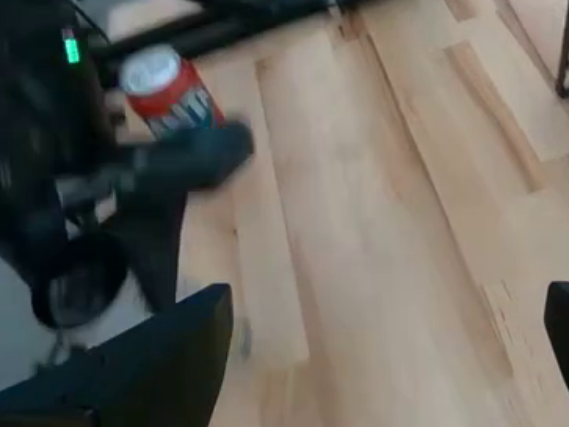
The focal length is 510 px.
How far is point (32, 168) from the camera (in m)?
0.209
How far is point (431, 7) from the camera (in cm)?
58.2
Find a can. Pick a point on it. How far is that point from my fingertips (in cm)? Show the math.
Where the fingertips would meet: at (398, 299), depth ≈ 10.9 cm
Can: at (171, 101), depth ≈ 43.0 cm
Ahead = object depth − fingertip depth = 43.0 − 10.9 = 32.1 cm
Right of the fingertips ≈ -16.1 cm
Down from the fingertips ≈ -11.4 cm
Distance = √(ahead² + right² + down²) = √(32.1² + (-16.1)² + (-11.4)²) = 37.7 cm
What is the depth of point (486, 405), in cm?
34.8
